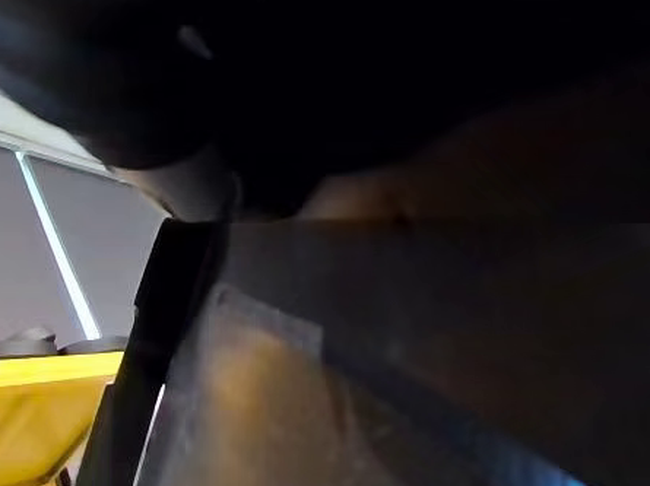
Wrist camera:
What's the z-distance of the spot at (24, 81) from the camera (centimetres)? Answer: 15.0
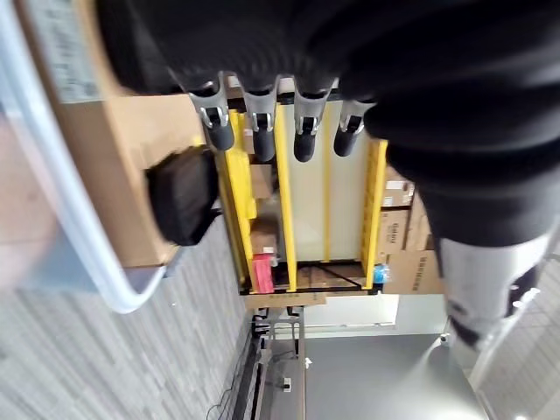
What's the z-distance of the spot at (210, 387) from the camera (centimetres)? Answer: 173.8
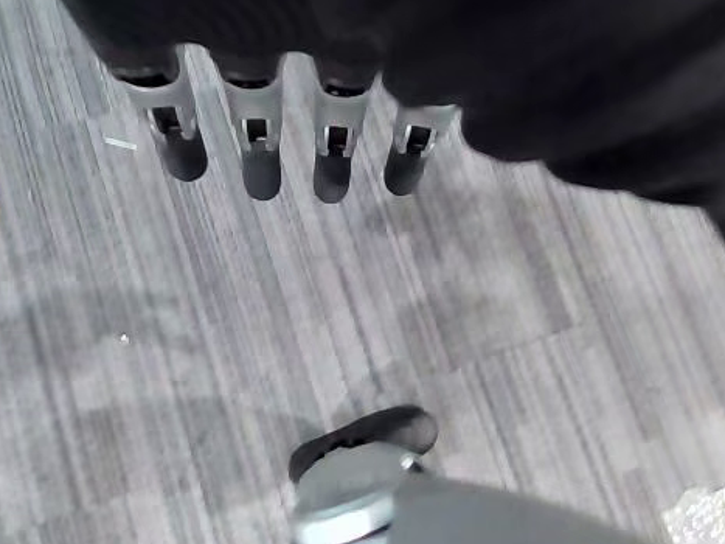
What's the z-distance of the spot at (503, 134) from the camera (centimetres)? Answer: 11.3
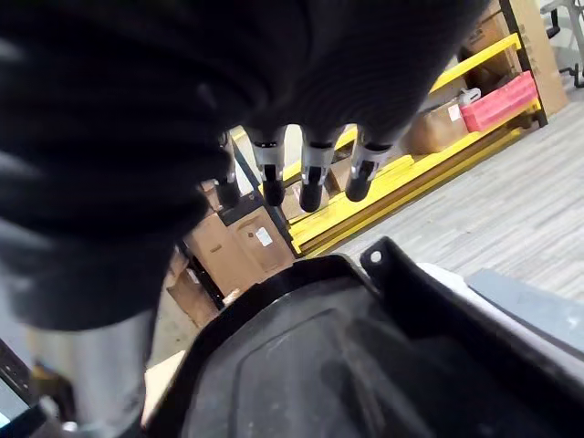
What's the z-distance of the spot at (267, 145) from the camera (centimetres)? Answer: 14.6
